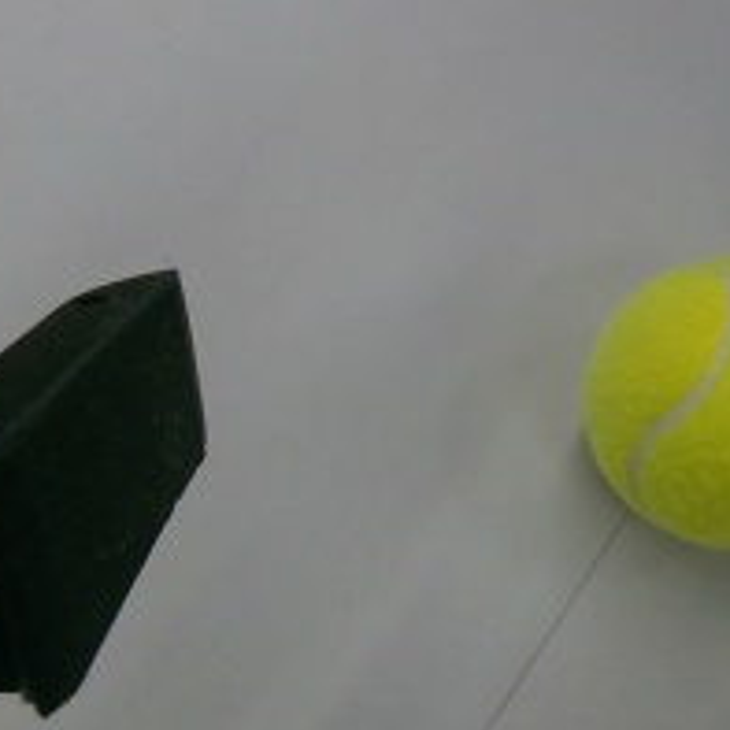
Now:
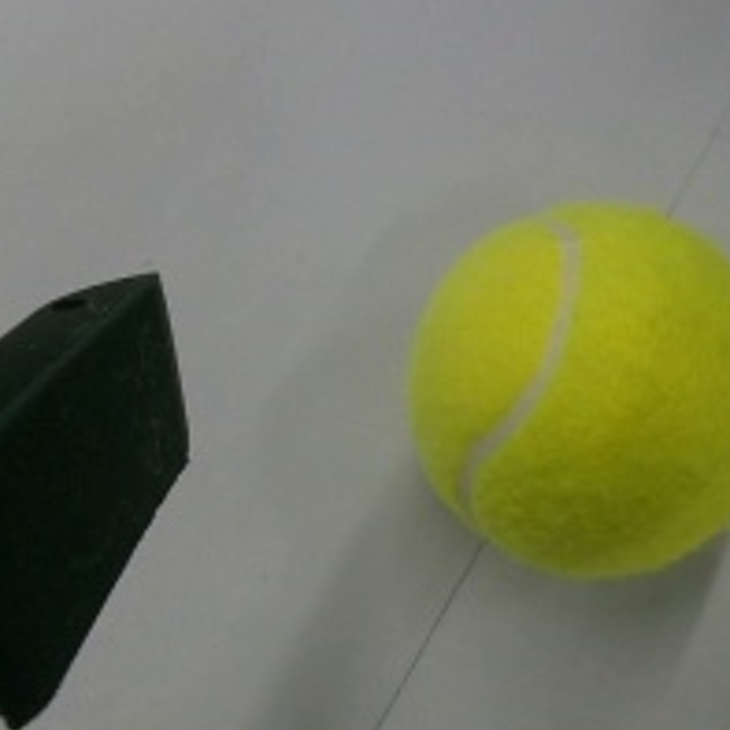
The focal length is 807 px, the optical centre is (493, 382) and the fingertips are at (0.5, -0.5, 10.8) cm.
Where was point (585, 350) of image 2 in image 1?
out of view
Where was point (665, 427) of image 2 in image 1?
out of view
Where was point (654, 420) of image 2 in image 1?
out of view
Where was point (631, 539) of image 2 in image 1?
out of view
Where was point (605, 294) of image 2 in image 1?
out of view
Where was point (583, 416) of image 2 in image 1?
out of view
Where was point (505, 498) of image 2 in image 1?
[673, 466]
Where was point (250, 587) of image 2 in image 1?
[426, 544]
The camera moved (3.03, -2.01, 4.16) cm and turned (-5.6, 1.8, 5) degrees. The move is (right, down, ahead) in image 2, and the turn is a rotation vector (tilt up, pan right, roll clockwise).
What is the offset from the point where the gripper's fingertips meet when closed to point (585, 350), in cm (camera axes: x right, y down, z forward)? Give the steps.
Same point in image 1: out of view, so can't triangulate
Estimated depth ≈ 11.7 cm
Right of the camera = (x − centre x) × depth ÷ focal length = (585 − 493) × 11.7 ÷ 807 = 1.3 cm
Down from the camera = (y − centre y) × depth ÷ focal length = (350 − 382) × 11.7 ÷ 807 = -0.5 cm
From the fingertips = (right, down, depth) − fingertips = (1.3, -0.5, 11.7) − (0.5, -0.5, 10.8) = (0.8, 0.0, 0.9) cm
Between the fingers? maybe
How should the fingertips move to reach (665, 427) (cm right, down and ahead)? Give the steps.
Same point in image 1: out of view, so can't triangulate
Estimated depth ≈ 11.7 cm
Right of the camera = (x − centre x) × depth ÷ focal length = (665 − 493) × 11.7 ÷ 807 = 2.5 cm
Down from the camera = (y − centre y) × depth ÷ focal length = (427 − 382) × 11.7 ÷ 807 = 0.7 cm
From the fingertips = (right, down, depth) − fingertips = (2.5, 0.7, 11.7) − (0.5, -0.5, 10.8) = (2.0, 1.2, 0.9) cm
Between the fingers? maybe
